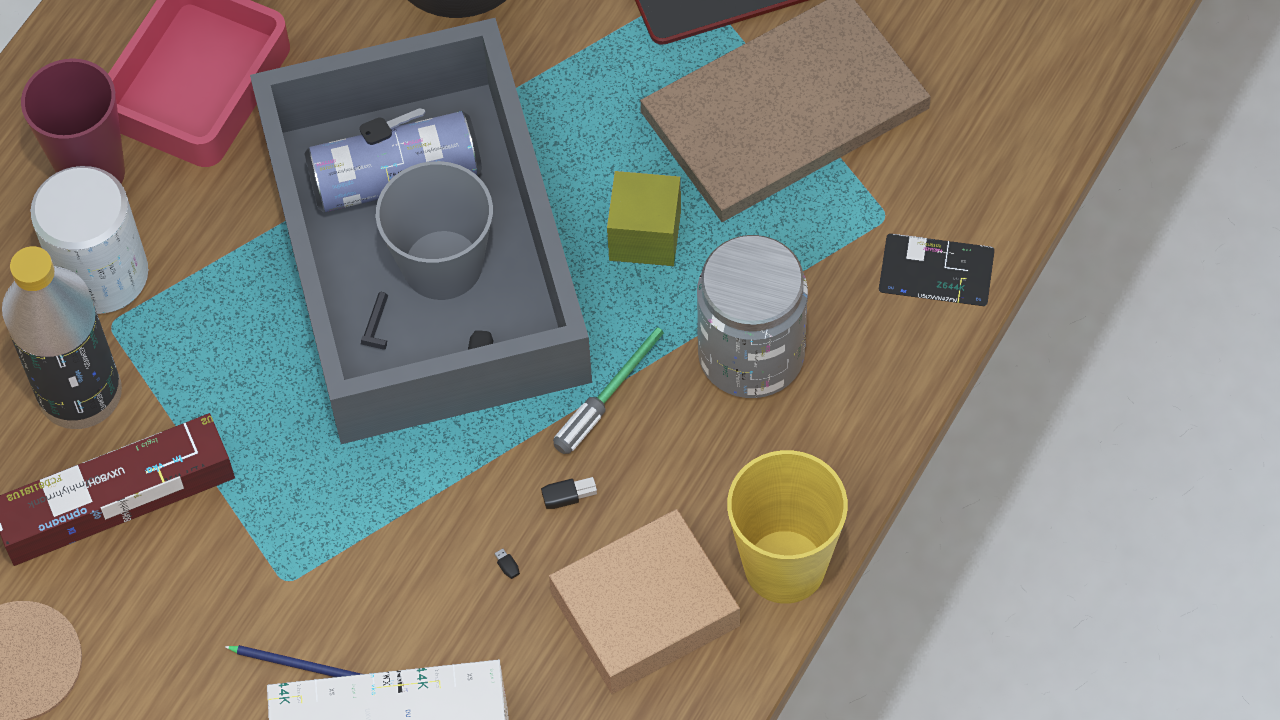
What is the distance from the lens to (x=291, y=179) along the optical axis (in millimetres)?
2528

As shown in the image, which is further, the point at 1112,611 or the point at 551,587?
the point at 1112,611

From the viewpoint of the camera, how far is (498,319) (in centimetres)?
254.8

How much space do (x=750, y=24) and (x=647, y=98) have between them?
0.395 feet

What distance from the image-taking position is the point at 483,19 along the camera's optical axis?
8.804 ft

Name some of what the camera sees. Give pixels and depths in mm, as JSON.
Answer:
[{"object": "key", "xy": [384, 128], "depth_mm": 2569}, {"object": "cup", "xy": [75, 116], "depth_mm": 2595}]

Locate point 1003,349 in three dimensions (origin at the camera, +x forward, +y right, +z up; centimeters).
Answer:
(331.7, 37.1, 1.1)

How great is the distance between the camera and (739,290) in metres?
2.42

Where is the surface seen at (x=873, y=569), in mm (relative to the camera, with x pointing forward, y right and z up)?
(3206, 230, -207)

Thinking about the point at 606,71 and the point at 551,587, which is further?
the point at 606,71

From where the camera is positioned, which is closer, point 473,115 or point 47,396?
point 47,396

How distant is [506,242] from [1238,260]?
3.488ft

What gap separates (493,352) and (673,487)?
0.17 meters

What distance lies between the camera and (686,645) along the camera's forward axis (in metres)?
2.40

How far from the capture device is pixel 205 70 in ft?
8.74

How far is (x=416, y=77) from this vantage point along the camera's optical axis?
261.4 cm

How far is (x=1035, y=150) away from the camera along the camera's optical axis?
2612 millimetres

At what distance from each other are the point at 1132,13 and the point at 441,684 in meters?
0.83
